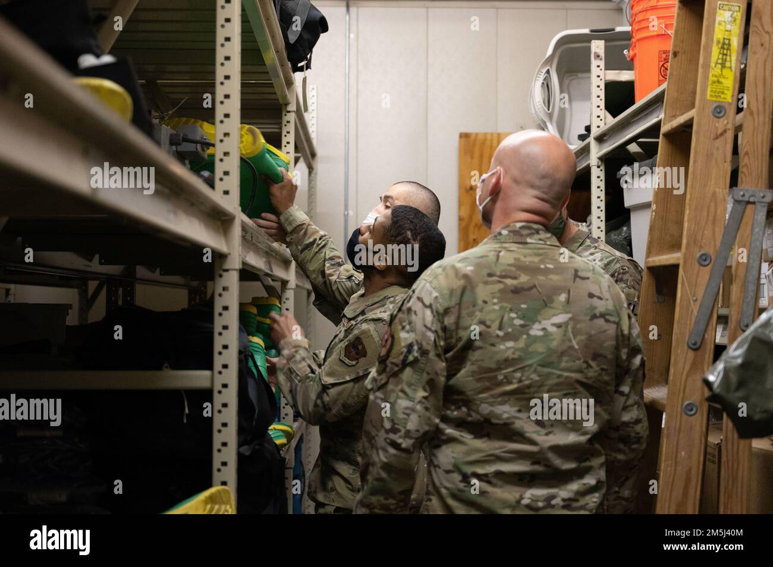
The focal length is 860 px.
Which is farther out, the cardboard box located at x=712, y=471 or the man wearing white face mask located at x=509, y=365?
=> the cardboard box
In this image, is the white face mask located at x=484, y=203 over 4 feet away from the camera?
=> yes
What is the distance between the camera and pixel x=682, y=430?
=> 5.6 feet.
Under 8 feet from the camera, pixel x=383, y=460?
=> yes
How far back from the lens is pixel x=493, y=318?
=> 5.3 feet from the camera.
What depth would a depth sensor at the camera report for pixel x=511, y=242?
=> It's 5.4 feet away.
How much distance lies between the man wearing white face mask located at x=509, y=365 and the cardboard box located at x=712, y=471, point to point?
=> roughly 2.5 feet
